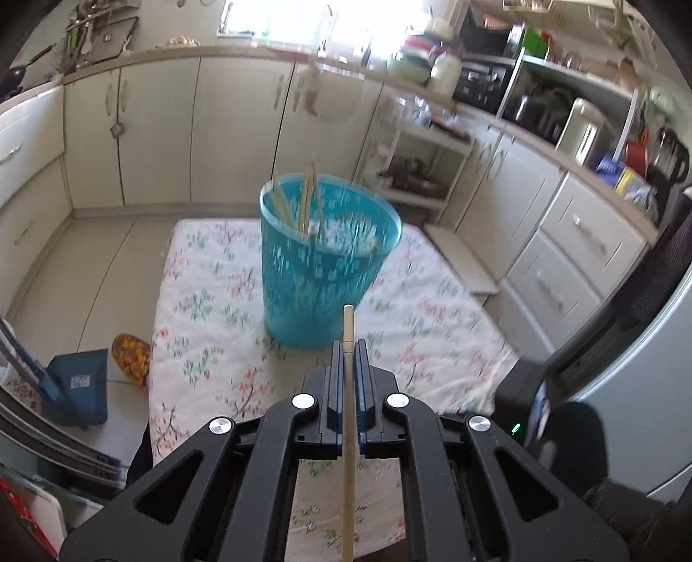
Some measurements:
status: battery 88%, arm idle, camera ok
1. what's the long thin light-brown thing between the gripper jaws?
A wooden stick, likely a chopstick
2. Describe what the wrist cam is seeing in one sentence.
A black gripper holds a thin wooden stick over a table with a flowery cover, with a teal basket holding more sticks and white kitchen cabinets behind it.
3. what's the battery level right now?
The battery is at 88%.
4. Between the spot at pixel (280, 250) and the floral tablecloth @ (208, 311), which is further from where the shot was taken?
floral tablecloth @ (208, 311)
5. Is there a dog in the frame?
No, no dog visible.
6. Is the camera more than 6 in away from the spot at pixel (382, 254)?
yes
